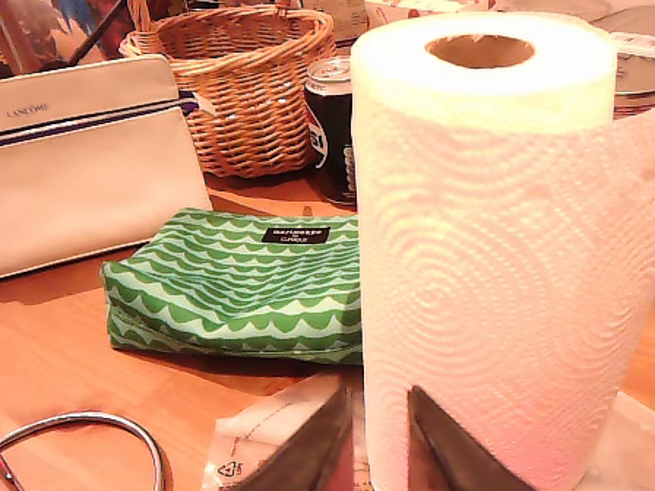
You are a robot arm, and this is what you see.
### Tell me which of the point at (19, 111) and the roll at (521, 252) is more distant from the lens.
I think the point at (19, 111).

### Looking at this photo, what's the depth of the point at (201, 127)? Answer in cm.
Close to 59.5 cm.

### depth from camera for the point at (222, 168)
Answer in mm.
It's 626 mm away.

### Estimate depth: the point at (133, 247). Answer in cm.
The camera is 57.5 cm from the point at (133, 247).

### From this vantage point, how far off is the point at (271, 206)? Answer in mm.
601 mm from the camera.

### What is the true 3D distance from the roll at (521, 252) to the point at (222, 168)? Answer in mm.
457 mm

